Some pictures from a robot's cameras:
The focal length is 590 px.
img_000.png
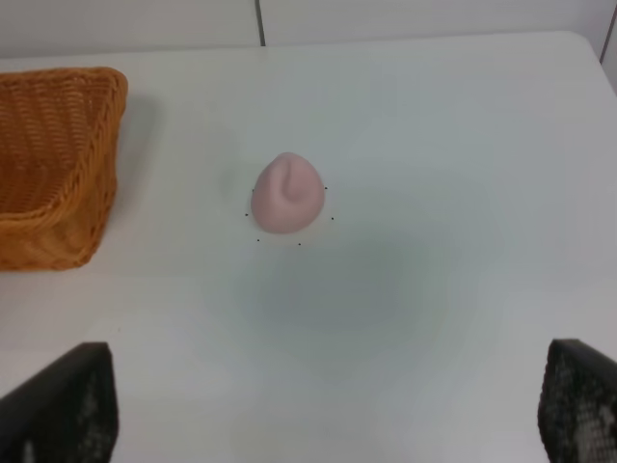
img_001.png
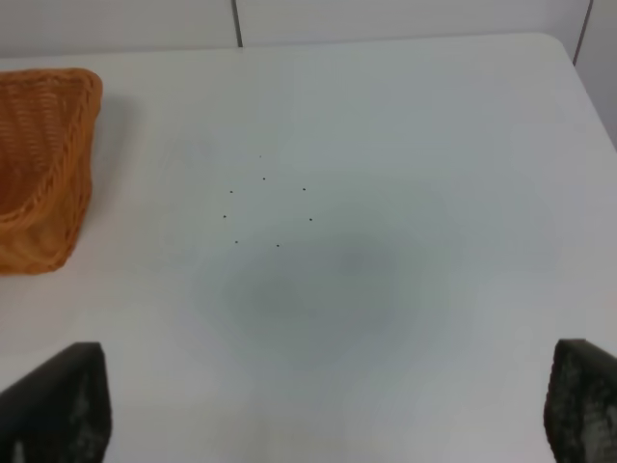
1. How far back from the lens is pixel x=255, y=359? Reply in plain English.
About 412 mm from the camera.
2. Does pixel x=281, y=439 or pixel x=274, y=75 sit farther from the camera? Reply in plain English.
Pixel x=274, y=75 is farther.
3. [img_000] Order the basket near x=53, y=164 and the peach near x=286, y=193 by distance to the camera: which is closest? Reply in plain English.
The closer one is the peach.
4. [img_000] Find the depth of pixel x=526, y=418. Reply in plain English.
I'd say 373 mm.
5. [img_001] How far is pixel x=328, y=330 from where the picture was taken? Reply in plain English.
About 426 mm.
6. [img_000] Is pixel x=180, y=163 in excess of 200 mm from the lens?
yes
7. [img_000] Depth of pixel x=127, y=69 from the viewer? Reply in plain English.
674 mm, roughly.
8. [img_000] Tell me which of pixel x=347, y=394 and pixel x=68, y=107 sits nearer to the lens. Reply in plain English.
That would be pixel x=347, y=394.
